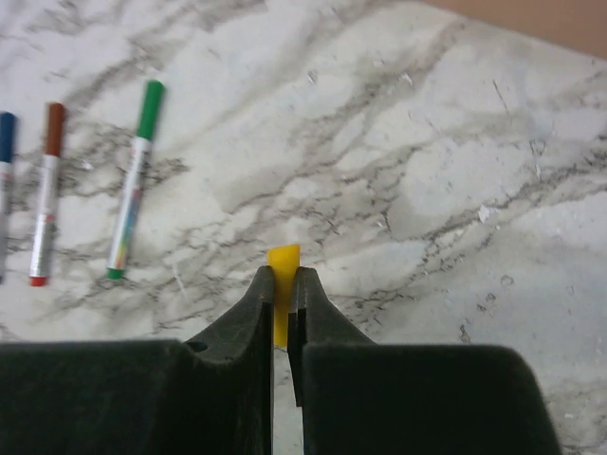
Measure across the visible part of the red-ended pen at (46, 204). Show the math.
True size ≈ 14.1 cm
Edges: (37, 285), (58, 103)
Size in the image = √((58 - 37)² + (285 - 103)²) = 183 px
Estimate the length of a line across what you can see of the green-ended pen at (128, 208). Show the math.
True size ≈ 14.2 cm
Edges: (113, 279), (156, 81)
Size in the image = √((156 - 113)² + (279 - 81)²) = 203 px
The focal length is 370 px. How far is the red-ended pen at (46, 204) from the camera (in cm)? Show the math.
Depth = focal length × true size / size in the image = 370 × 14.1 / 183 = 28.5 cm
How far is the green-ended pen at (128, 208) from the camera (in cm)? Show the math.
Depth = focal length × true size / size in the image = 370 × 14.2 / 203 = 25.9 cm
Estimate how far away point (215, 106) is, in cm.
25.5
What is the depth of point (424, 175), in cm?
21.0
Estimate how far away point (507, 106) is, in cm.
20.1
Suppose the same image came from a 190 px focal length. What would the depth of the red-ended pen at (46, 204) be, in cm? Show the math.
Depth = focal length × true size / size in the image = 190 × 14.1 / 183 = 14.6 cm
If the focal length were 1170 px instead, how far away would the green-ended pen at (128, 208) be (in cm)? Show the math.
Depth = focal length × true size / size in the image = 1170 × 14.2 / 203 = 81.8 cm
